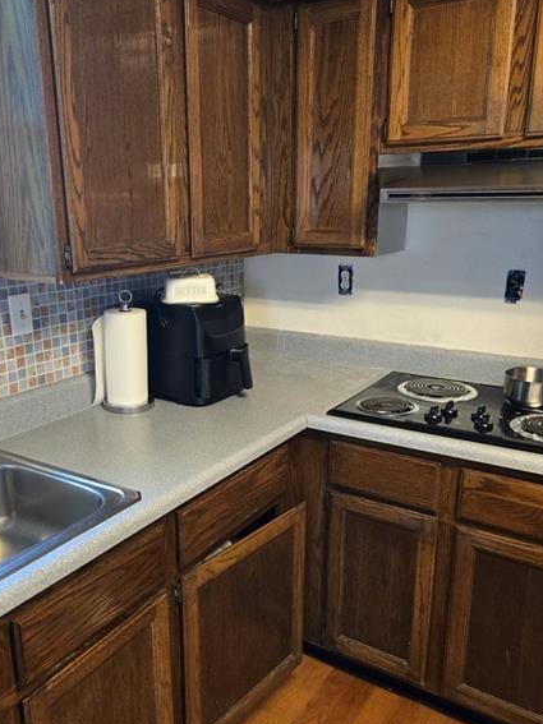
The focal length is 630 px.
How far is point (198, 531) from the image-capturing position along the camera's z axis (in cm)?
150

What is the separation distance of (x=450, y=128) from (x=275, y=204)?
23.8 inches

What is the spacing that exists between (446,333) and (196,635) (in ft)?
4.35

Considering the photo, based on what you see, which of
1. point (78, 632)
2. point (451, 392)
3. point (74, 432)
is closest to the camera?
point (78, 632)

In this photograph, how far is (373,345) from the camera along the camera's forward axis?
2358 millimetres

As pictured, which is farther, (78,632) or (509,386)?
(509,386)

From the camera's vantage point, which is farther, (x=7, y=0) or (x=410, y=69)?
(x=410, y=69)

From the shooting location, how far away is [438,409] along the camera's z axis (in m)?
1.89

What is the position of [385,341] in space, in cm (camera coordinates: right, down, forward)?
(42, -7, 235)

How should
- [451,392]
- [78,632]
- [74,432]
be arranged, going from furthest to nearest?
[451,392] > [74,432] > [78,632]

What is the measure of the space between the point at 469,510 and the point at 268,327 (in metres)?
1.16

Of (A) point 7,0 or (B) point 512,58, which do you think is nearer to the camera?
(A) point 7,0

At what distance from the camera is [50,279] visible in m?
1.46

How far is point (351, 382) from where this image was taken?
2.21 meters

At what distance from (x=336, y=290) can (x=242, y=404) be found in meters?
0.70

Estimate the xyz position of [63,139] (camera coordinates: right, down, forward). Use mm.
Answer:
(-461, -491, 1394)

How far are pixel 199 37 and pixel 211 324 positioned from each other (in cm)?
79

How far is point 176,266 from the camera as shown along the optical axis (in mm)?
1788

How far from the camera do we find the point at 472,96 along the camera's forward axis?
5.87ft

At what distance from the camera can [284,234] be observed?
217 centimetres

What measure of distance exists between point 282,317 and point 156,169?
3.32ft

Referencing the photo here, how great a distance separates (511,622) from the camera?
1729 mm

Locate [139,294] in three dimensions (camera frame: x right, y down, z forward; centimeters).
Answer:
(-44, -22, 208)
